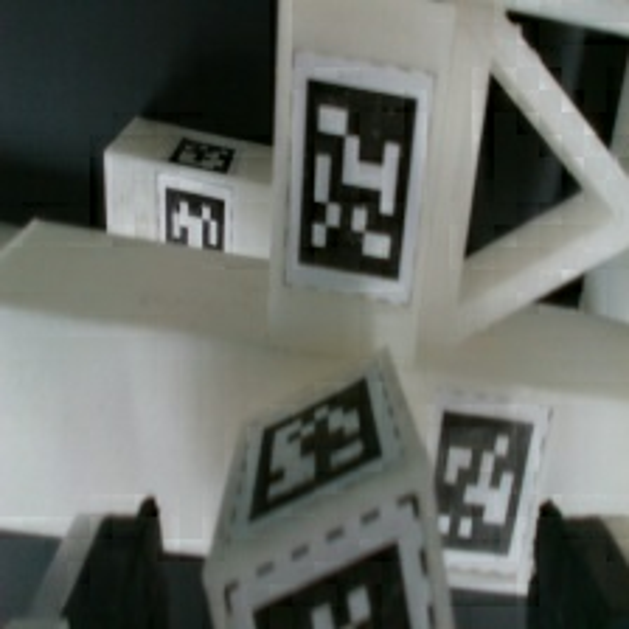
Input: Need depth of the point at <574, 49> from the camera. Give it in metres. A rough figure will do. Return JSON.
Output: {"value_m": 0.16}
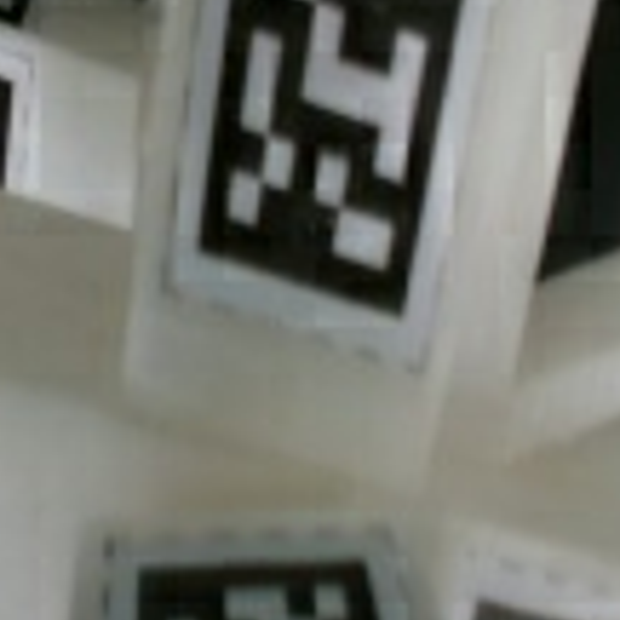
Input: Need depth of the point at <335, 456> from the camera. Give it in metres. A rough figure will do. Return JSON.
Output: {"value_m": 0.09}
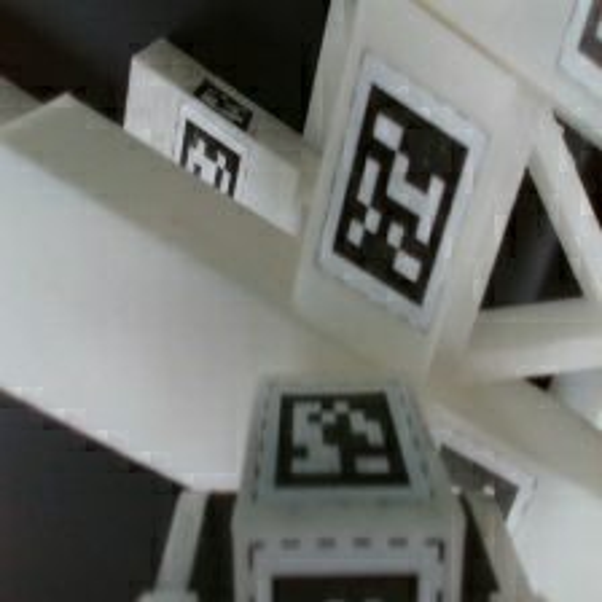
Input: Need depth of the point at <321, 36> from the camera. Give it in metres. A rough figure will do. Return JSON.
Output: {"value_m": 0.16}
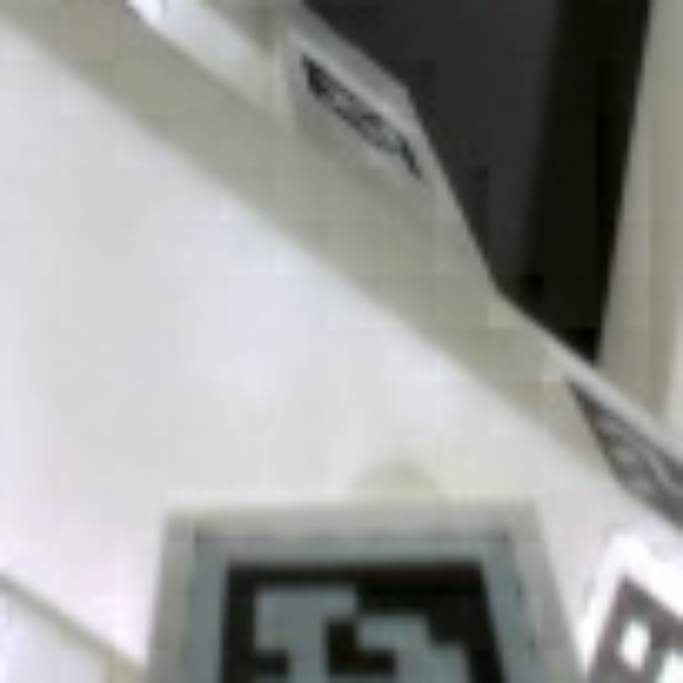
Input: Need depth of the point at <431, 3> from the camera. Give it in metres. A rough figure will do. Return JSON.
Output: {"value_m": 0.20}
